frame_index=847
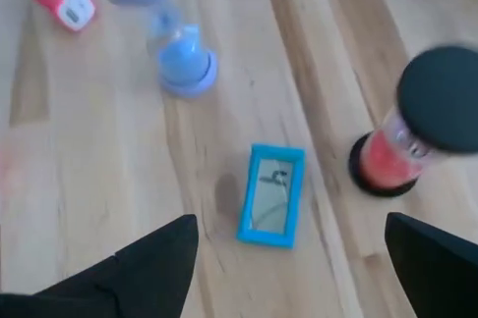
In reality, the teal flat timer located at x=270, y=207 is 3.4 cm wide.
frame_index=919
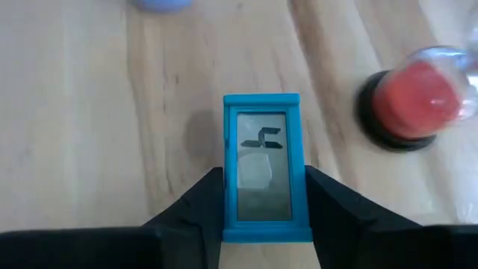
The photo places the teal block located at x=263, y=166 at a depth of 10.2 cm.
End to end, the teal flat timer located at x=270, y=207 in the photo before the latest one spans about 6.3 cm.
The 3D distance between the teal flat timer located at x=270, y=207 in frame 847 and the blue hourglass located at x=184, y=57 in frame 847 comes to 11.3 cm.
